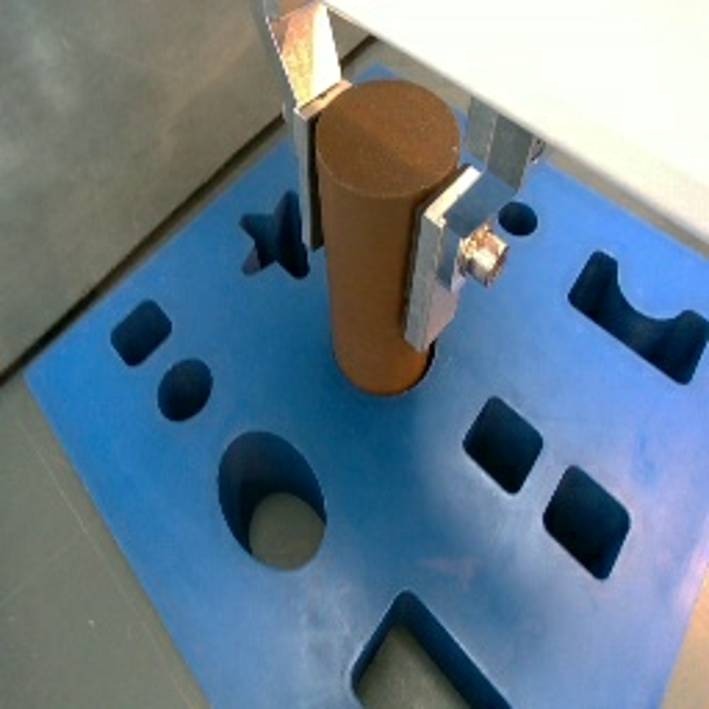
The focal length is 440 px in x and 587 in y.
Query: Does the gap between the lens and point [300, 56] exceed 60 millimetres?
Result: Yes.
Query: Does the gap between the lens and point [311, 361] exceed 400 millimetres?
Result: No.
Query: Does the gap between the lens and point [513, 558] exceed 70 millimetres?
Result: Yes.
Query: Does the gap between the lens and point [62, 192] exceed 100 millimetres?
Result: Yes.
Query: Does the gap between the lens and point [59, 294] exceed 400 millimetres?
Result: No.
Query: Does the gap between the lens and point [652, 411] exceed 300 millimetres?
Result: No.
